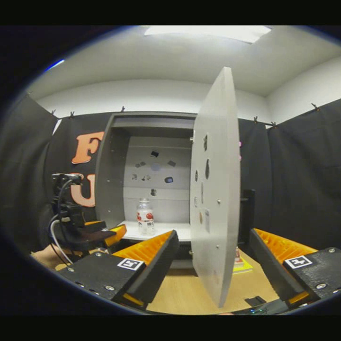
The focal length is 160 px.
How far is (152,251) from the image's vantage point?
92 mm

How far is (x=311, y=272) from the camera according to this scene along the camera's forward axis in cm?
2.9

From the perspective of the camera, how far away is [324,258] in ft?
0.103

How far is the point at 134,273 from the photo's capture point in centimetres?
5.7

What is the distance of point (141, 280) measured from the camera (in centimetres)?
5.4

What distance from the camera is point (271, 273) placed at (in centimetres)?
5.4

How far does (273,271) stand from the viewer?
51mm
